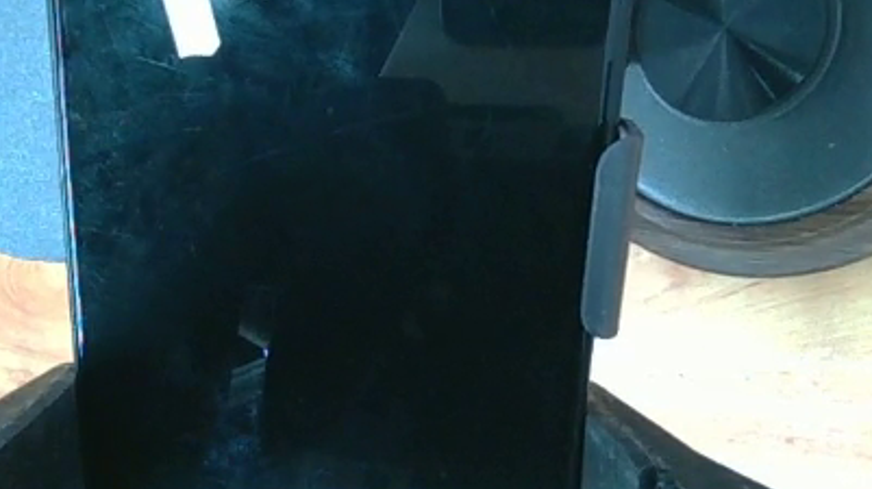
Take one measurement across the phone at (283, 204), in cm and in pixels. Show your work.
Physical size ≈ 6.2 cm
Opposite edges: (68, 204), (590, 204)
Size in the image = 590 − 68 = 522 px
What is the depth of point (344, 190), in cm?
10.8
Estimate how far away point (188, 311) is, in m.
0.116
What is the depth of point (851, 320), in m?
0.172
